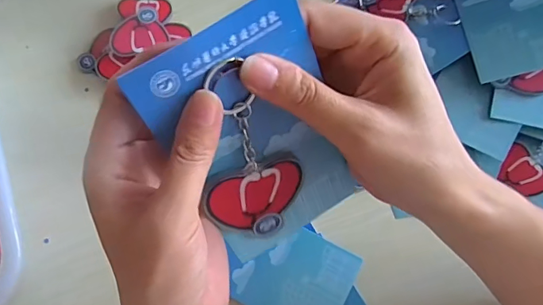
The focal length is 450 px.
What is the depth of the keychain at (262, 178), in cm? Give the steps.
Edges: (243, 58), (246, 231)
Actual span ~ 8.3 cm
Span in the image = sqrt((246 - 243)**2 + (231 - 58)**2) = 173 px
Depth = focal length * actual span / span in the image = 450 * 8.3 / 173 = 21.6 cm
